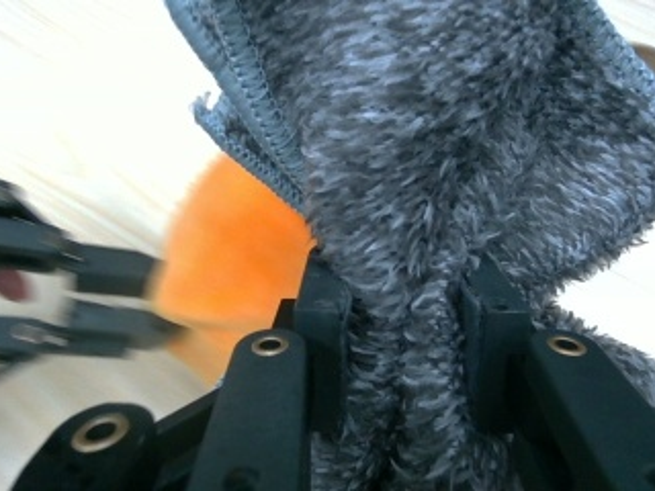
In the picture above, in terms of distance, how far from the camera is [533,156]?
0.301ft

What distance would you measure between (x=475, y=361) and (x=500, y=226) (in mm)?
31

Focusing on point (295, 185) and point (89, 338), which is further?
point (89, 338)

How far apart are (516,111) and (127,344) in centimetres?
13.9

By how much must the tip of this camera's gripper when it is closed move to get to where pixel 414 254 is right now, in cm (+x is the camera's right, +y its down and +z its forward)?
(0.0, -0.5, -3.0)

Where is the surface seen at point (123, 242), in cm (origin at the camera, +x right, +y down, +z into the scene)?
(-11.5, -0.2, 26.0)

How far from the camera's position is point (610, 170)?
0.294ft

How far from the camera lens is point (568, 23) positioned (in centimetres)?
8.2

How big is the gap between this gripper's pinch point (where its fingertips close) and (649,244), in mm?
206

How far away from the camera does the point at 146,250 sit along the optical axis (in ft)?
0.84

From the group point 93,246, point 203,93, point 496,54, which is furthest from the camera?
point 203,93

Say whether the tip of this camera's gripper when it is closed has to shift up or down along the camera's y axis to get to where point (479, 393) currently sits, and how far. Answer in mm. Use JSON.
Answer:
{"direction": "down", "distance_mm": 20}

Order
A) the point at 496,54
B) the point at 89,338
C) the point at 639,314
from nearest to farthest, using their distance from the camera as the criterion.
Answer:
the point at 496,54 → the point at 89,338 → the point at 639,314

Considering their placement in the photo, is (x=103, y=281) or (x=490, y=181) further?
(x=103, y=281)

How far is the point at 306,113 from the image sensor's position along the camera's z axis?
3.17 inches

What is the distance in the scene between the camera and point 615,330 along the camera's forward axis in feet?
0.71

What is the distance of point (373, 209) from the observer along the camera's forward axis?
0.08 m

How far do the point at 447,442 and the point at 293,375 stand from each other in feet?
0.12

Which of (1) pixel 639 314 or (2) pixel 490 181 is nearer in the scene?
(2) pixel 490 181

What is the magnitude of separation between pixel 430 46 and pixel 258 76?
0.03 metres

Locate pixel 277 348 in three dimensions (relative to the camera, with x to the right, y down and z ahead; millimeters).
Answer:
(-8, 17, 73)

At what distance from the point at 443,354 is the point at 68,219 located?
0.843 feet

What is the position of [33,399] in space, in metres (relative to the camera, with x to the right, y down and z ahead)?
(-0.142, 0.075, 0.225)

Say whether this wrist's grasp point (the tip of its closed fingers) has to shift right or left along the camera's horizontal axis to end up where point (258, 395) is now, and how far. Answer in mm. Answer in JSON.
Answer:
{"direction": "left", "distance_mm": 25}

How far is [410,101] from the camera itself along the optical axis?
84 millimetres

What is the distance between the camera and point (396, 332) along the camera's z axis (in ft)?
0.27
